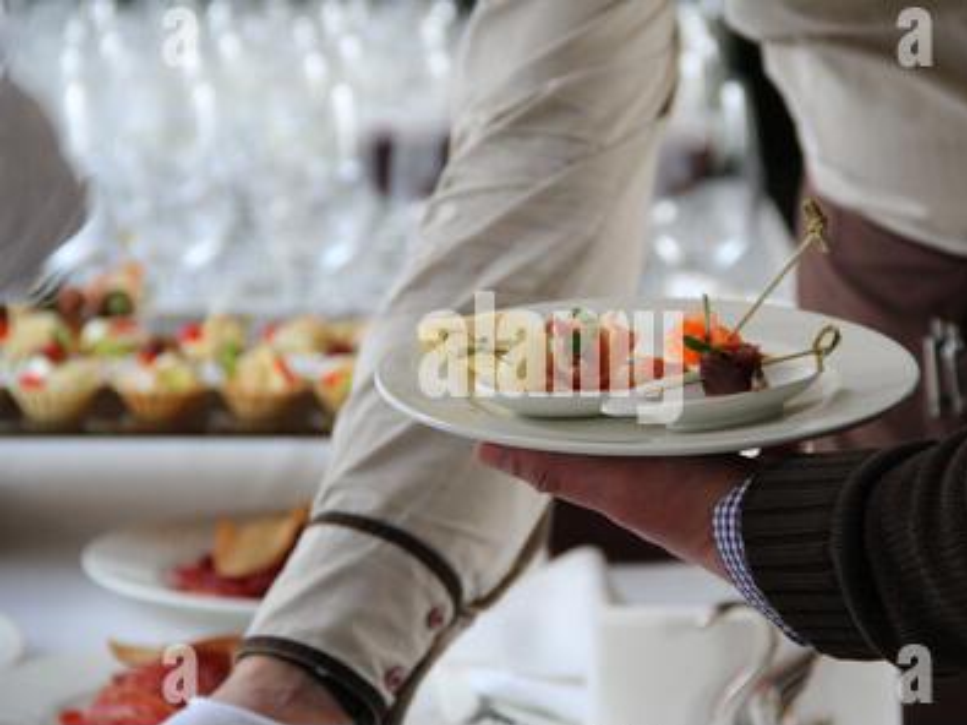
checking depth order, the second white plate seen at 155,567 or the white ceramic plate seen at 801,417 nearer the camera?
white ceramic plate
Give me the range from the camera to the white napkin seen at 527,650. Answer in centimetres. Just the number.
193.6
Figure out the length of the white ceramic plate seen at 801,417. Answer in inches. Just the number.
9.9
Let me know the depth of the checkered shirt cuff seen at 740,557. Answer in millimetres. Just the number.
1386
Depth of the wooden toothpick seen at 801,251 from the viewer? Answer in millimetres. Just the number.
1343
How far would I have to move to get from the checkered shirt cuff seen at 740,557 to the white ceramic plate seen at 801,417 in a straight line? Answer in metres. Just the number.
0.085
